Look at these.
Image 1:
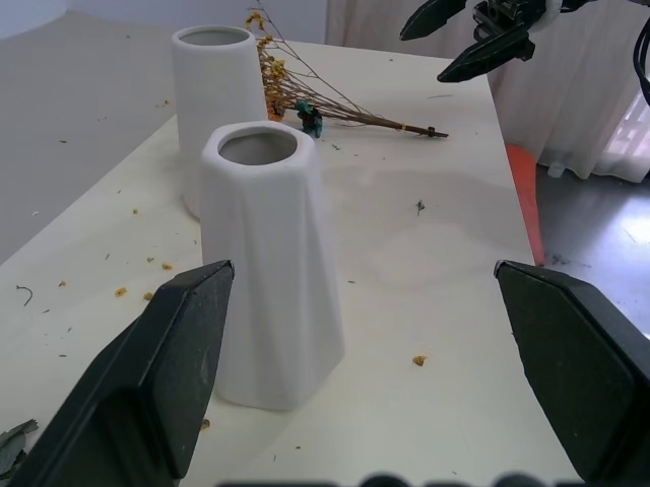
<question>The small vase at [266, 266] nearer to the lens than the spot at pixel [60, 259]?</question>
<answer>Yes.</answer>
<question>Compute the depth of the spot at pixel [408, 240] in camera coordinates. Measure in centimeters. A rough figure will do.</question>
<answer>About 33 cm.</answer>
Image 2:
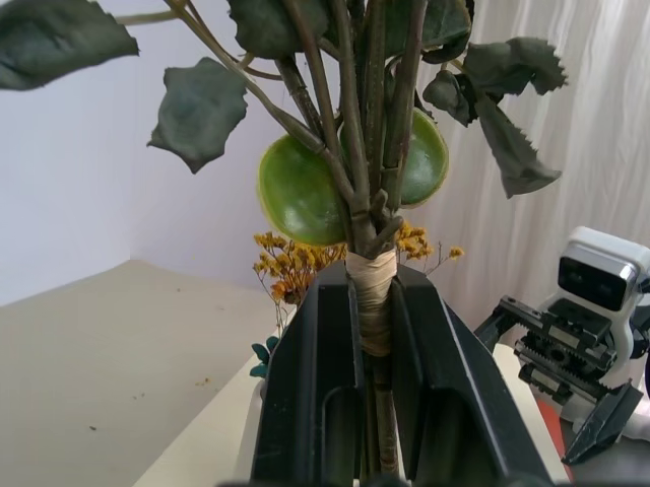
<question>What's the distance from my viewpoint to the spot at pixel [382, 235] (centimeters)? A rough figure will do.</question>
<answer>About 8 cm.</answer>
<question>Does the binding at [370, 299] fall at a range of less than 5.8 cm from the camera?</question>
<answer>No.</answer>
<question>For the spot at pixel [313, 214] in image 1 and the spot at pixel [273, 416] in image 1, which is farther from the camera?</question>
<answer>The spot at pixel [273, 416] in image 1.</answer>
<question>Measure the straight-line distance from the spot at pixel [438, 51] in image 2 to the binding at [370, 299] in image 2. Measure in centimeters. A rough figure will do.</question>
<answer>About 6 cm.</answer>
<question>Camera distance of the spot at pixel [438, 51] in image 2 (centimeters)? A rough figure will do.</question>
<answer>About 9 cm.</answer>
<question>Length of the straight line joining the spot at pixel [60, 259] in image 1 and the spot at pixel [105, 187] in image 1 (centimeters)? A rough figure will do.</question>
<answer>About 9 cm.</answer>
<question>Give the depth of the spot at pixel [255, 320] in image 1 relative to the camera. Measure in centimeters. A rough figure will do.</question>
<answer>About 17 cm.</answer>
